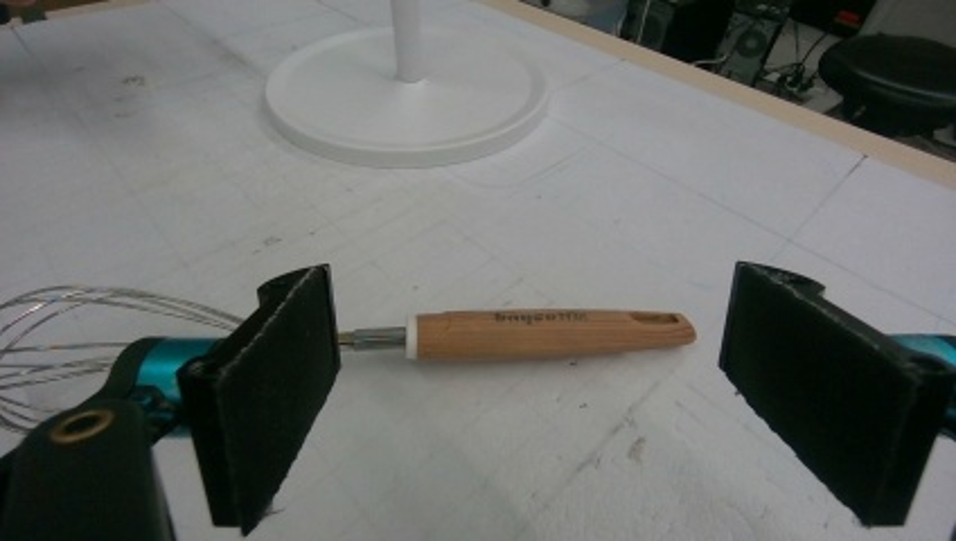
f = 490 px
Input: Jaw opening for the wooden handle at [551, 334]?
Output: 19 mm wide.
Input: From where this photo was taken, how far away is the wooden handle at [551, 334]?
Output: Close to 193 mm.
Input: Longest visible extent of the wooden handle at [551, 334]?
Output: around 117 mm
